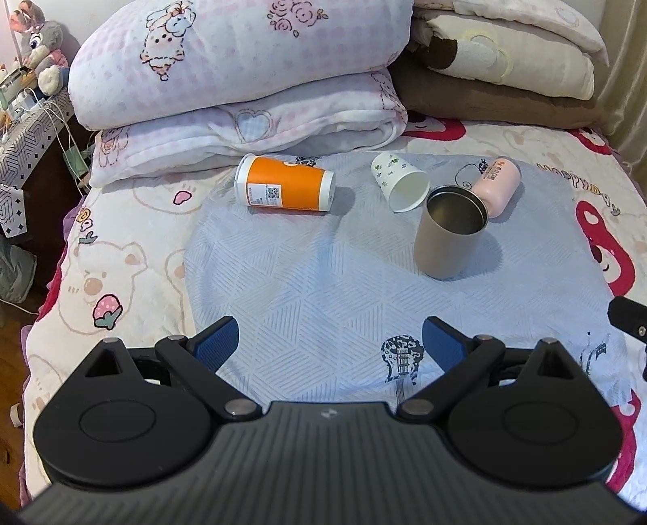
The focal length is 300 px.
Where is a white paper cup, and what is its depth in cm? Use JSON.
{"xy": [398, 187], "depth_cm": 41.3}
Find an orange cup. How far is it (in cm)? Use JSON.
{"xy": [285, 189], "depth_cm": 41.4}
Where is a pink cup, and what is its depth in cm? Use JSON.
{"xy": [496, 185], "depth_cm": 39.6}
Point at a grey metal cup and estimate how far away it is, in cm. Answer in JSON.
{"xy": [449, 236], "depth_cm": 30.8}
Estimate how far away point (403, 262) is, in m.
0.400
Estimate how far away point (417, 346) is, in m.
0.332
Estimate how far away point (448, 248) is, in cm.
32.4
